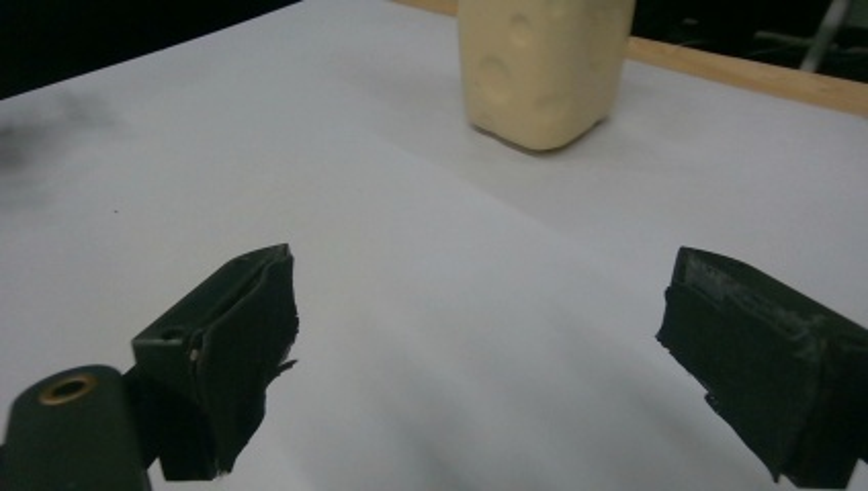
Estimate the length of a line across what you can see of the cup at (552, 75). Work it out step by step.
Actual span ~ 9.8 cm
Edge pixels: (461, 75), (619, 75)
Span in the image = 619 - 461 = 158 px
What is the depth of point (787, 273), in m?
0.199
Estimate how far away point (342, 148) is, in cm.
31.8
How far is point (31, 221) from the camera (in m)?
0.291
